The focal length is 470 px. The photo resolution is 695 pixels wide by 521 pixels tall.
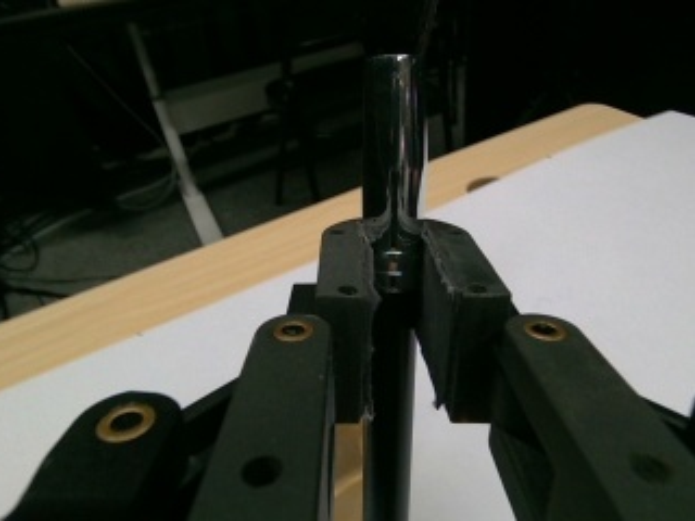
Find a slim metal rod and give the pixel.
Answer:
(392,142)

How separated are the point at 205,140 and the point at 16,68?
686 mm

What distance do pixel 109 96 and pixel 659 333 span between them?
163.3 centimetres

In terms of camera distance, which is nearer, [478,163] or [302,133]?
[478,163]

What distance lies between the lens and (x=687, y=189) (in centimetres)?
40.4

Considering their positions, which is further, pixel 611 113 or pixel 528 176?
pixel 611 113

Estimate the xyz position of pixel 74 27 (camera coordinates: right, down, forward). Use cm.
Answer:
(-44.2, -38.0, 77.3)

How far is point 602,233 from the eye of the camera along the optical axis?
36.9 centimetres

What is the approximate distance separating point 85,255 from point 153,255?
21.9 centimetres

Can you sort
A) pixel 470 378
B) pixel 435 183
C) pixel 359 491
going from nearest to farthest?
1. pixel 470 378
2. pixel 359 491
3. pixel 435 183

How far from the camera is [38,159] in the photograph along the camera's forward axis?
1.451 meters

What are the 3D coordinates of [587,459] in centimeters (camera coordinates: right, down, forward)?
(2.5, 2.1, 4.9)

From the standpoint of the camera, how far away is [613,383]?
6.0 centimetres

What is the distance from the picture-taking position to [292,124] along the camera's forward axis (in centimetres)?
114.8

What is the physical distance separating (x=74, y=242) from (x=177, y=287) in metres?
1.325

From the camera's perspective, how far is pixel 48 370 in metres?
0.342

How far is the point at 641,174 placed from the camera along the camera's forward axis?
427 millimetres

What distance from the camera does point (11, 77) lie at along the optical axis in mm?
1288
